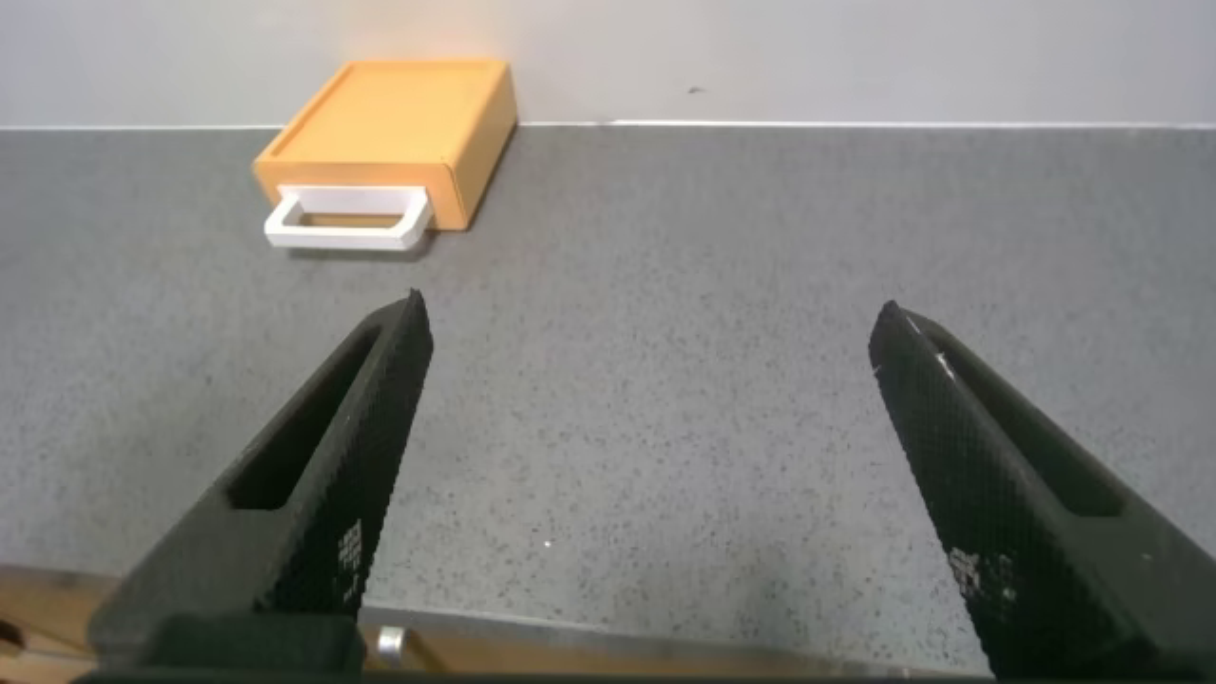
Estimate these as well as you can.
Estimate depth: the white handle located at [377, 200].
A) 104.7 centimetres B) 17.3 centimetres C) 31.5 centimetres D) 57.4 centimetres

D

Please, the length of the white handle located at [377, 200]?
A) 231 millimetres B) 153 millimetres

B

